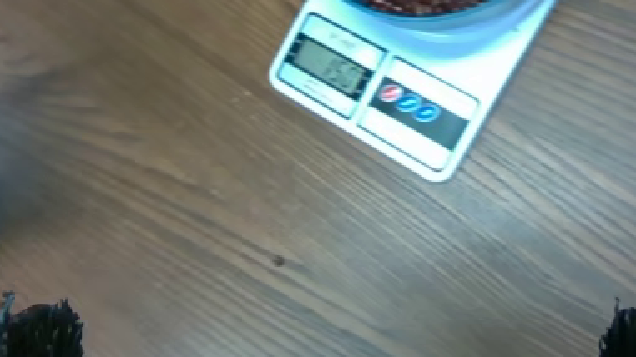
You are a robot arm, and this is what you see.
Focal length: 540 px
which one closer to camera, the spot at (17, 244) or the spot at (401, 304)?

The spot at (401, 304), it seems.

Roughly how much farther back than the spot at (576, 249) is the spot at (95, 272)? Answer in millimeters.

The spot at (95, 272) is farther by 107 mm.

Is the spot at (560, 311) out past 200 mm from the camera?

yep

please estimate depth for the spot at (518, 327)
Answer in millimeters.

Close to 349 mm.

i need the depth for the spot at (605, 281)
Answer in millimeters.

About 335 mm.

